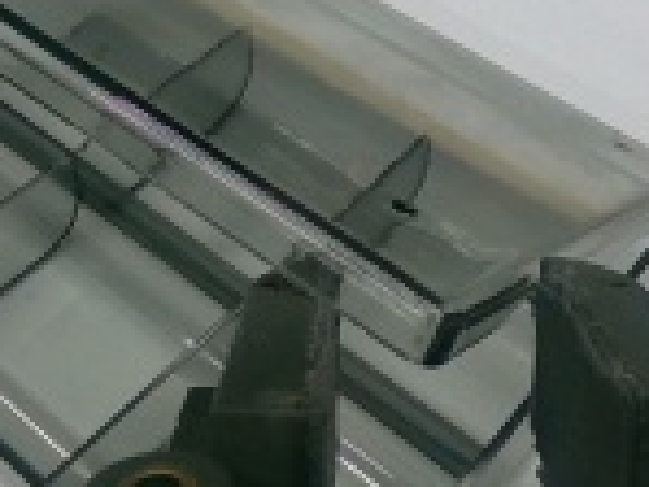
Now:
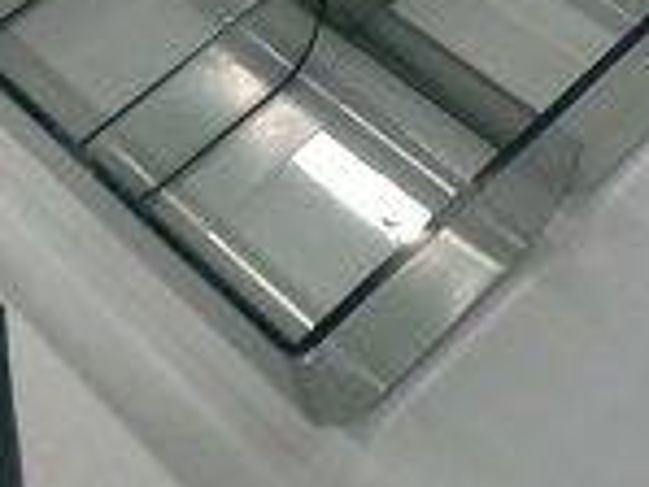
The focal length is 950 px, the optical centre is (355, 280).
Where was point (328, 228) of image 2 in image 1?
out of view
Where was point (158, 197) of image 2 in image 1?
out of view
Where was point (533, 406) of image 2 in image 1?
out of view
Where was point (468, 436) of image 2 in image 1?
out of view
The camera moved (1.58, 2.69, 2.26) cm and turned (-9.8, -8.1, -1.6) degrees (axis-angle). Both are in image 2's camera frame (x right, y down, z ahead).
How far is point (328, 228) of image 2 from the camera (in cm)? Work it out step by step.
Same point in image 1: out of view, so can't triangulate
Depth by eye ≈ 17.8 cm
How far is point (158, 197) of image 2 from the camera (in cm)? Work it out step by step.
Same point in image 1: out of view, so can't triangulate
Depth by eye ≈ 18.4 cm
